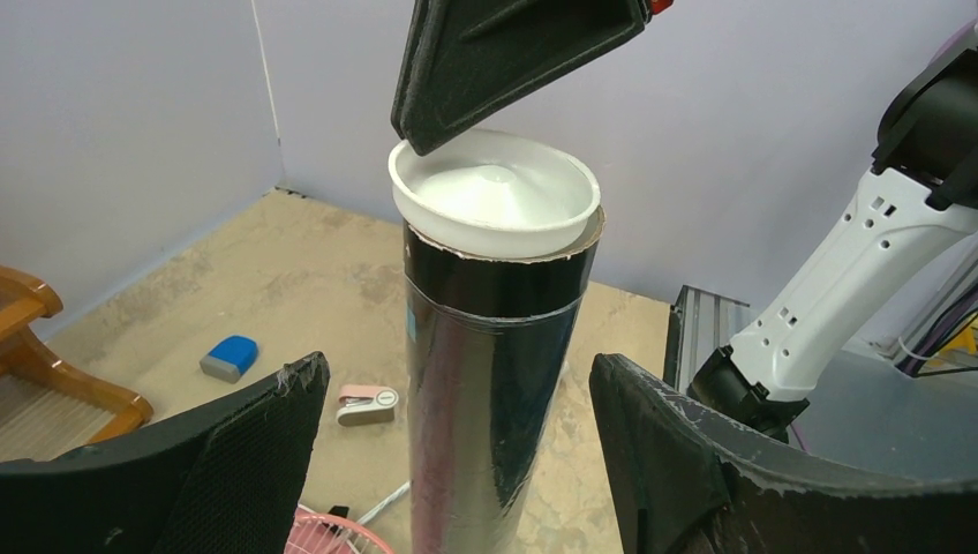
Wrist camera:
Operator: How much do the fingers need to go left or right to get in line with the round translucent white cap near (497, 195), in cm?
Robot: Right: 0.8 centimeters.
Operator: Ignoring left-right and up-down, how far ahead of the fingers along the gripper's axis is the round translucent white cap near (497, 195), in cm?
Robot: 4.7 centimeters.
